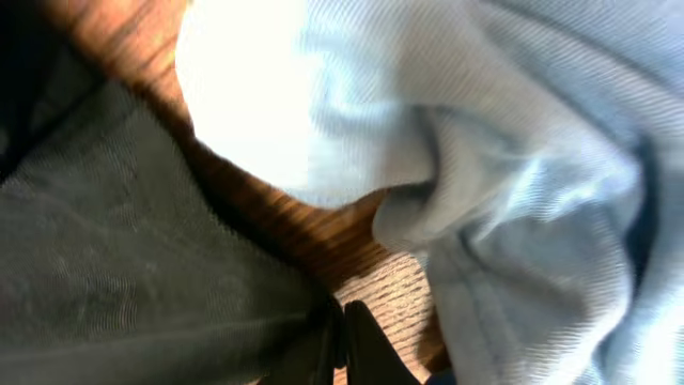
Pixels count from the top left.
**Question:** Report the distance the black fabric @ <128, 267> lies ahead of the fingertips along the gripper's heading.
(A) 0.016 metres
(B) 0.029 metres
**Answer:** A

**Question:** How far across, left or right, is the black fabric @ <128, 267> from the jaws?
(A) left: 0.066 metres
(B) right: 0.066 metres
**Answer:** A

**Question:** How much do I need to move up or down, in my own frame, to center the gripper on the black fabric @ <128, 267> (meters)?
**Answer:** up: 0.004 metres

